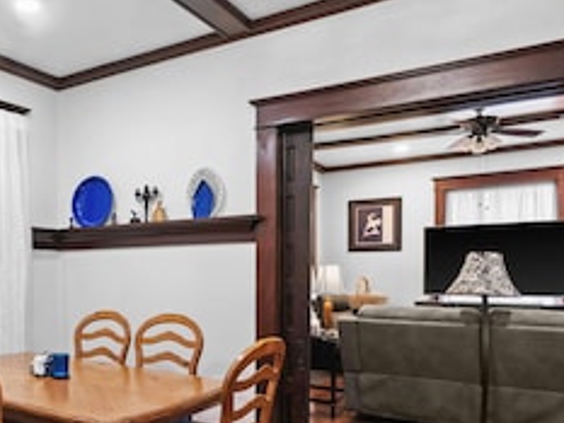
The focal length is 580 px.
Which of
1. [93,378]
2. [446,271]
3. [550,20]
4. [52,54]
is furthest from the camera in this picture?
[446,271]

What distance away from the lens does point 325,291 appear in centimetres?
803

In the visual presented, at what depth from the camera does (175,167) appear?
13.2ft

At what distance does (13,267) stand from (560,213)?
248 inches

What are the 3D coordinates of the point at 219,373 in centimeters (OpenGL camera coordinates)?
(-42, -102, -367)

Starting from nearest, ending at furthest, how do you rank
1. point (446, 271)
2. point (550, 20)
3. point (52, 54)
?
point (550, 20), point (52, 54), point (446, 271)

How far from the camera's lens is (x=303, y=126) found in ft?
12.3

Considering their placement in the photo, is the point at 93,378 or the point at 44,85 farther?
the point at 44,85

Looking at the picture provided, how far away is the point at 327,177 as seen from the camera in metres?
8.83

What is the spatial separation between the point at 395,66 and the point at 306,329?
1.54 m

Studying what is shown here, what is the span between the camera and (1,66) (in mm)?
3854

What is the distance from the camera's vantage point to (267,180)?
369cm

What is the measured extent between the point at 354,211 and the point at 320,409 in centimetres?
397

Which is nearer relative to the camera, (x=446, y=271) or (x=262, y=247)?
(x=262, y=247)

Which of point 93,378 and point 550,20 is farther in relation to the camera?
point 550,20

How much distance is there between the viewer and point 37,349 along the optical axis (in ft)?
13.5

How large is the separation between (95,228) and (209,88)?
128cm

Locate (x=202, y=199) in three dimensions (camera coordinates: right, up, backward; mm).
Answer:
(-556, 76, -3890)

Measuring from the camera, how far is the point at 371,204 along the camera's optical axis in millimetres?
8604

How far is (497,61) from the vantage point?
131 inches

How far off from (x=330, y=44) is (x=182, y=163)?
1146 millimetres

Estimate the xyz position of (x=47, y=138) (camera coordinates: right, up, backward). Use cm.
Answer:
(-185, 59, -434)

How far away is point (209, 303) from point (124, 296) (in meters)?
0.68
